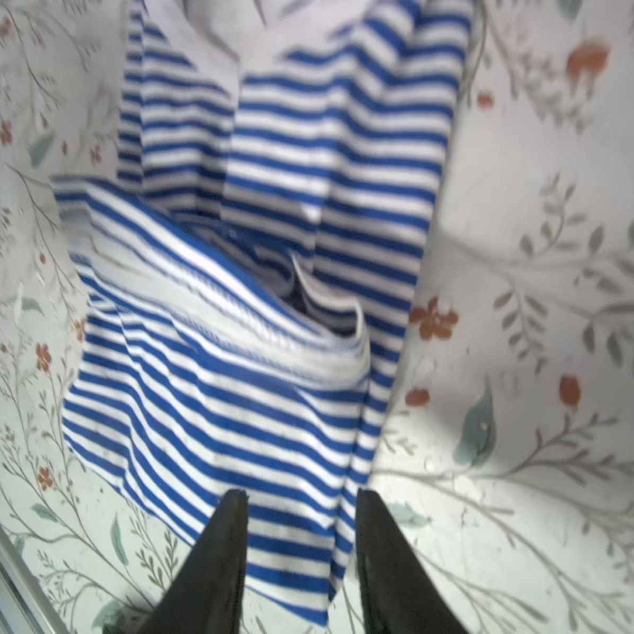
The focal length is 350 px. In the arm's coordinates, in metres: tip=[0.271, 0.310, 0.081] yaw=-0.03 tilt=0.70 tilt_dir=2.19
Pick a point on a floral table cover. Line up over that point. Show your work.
Floral table cover: pixel (592, 478)
Where the gripper would land: (353, 456)
Error right in the image ≈ 0.076 m
Error up in the image ≈ -0.001 m
Image right, in the arm's axes = (cos(yaw), sin(yaw)) = (cos(-0.03), sin(-0.03)) = (1.000, -0.030)
Image up, in the arm's axes = (-sin(yaw), cos(yaw)) = (0.030, 1.000)
Move = error right * image right + error up * image up = 0.076 * (1.000, -0.030) + (-0.001) * (0.030, 1.000) = (0.076, -0.003) m
New position = tip + move = (0.271, 0.310) + (0.076, -0.003) = (0.347, 0.307) m
Length of the move = sqrt(0.076^2 + (-0.003)^2) = 0.076 m
Lined up before moving (within 0.02 m)? 0.076 >= 0.02, so no
